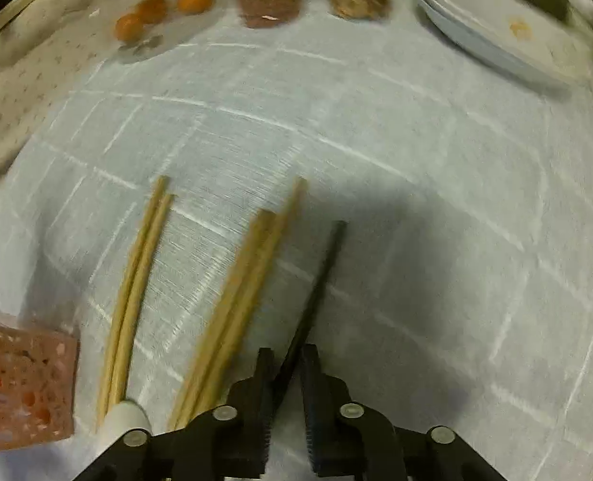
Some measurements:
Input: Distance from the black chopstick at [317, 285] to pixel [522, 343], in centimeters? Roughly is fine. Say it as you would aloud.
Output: eleven centimetres
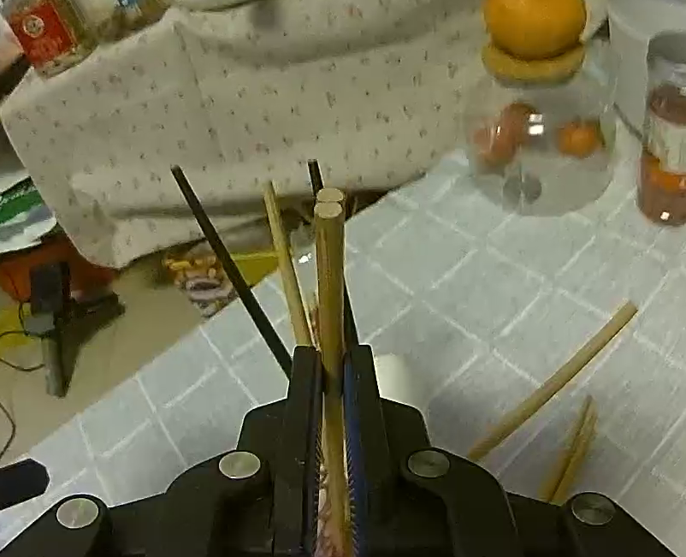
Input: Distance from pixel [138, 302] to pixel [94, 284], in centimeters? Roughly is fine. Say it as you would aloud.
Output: nine centimetres
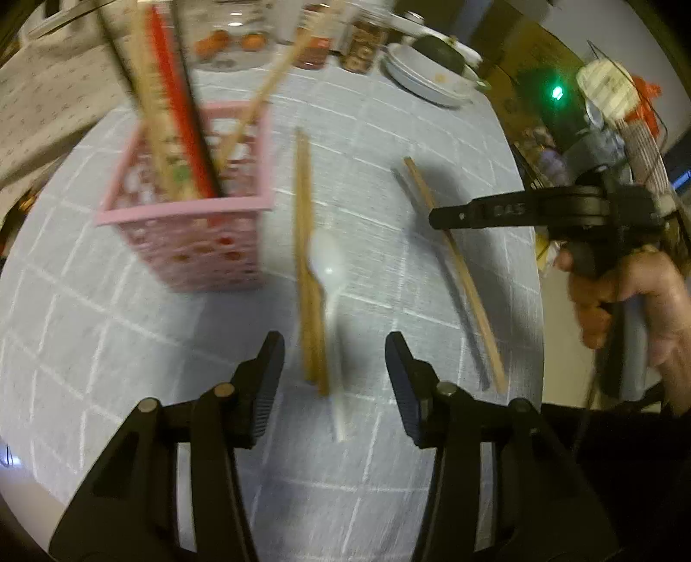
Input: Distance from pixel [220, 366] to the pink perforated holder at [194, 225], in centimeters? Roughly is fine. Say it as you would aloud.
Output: ten centimetres
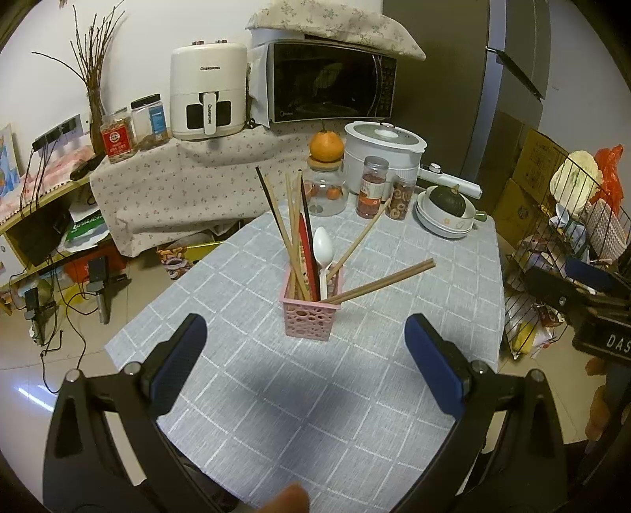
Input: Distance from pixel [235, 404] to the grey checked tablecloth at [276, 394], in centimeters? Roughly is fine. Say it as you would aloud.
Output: six centimetres
